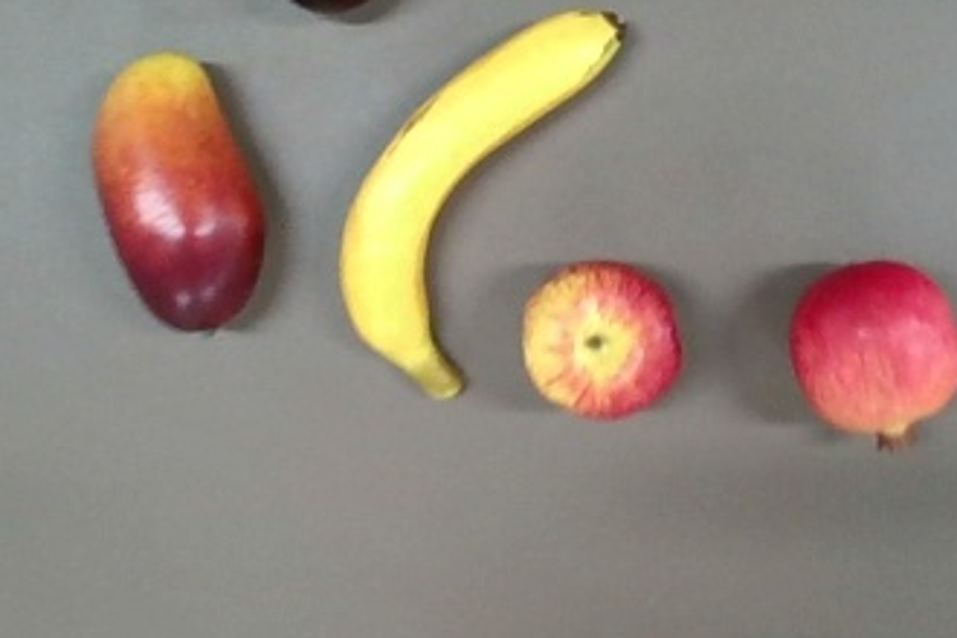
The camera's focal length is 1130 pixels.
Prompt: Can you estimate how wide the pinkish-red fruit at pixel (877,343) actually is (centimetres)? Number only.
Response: 7.9

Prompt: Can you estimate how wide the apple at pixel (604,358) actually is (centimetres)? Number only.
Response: 6.7

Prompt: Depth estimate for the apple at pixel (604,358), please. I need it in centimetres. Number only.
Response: 48.6

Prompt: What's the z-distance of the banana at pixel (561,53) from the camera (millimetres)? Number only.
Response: 491

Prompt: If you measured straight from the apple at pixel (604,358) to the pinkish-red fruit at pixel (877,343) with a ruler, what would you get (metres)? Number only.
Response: 0.117

